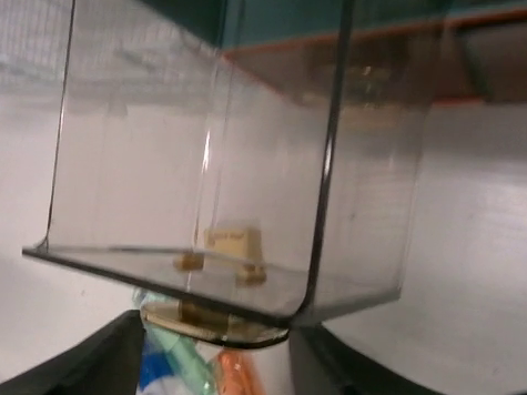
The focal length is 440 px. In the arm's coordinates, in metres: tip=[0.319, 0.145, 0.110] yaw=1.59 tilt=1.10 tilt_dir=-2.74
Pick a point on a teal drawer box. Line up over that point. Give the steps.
Teal drawer box: at (232, 19)
Going straight down, the gripper lands at: (324, 311)
Offset right in the image ≈ 0.009 m, after correcting for the viewing angle (in raw pixels, the point is left of the landing spot)
Offset up in the image ≈ 0.104 m
Image right, in the arm's axes = (cos(yaw), sin(yaw)) = (cos(1.59), sin(1.59)) = (-0.019, 1.000)
Image up, in the arm's axes = (-sin(yaw), cos(yaw)) = (-1.000, -0.019)
Move = offset right × image right + offset up × image up = 0.009 × (-0.019, 1.000) + 0.104 × (-1.000, -0.019) = (-0.104, 0.007) m
New position = tip + move = (0.319, 0.145) + (-0.104, 0.007) = (0.215, 0.152) m
Distance to move = √((-0.104)² + 0.007²) = 0.104 m
Lined up to begin with (within 0.02 m)? 0.104 ≥ 0.02, so no
